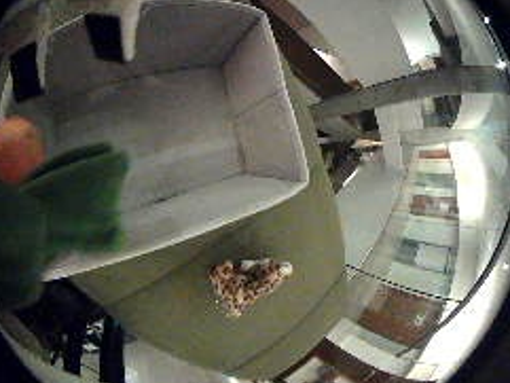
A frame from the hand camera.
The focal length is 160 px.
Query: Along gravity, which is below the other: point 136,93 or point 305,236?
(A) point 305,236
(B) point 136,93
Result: A
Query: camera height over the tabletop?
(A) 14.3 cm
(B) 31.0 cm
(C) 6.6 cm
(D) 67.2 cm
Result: B
